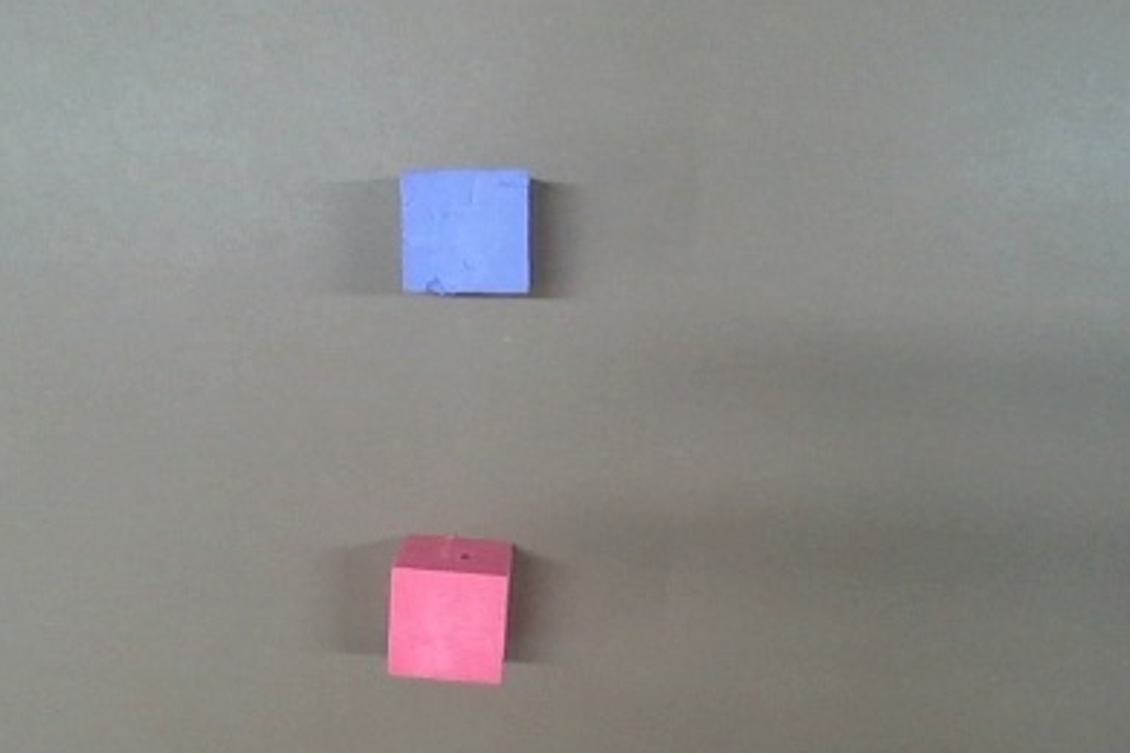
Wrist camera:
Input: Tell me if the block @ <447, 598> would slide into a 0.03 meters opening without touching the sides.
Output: no
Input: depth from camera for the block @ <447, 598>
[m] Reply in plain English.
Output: Measured from the camera, the block @ <447, 598> is 0.577 meters away.
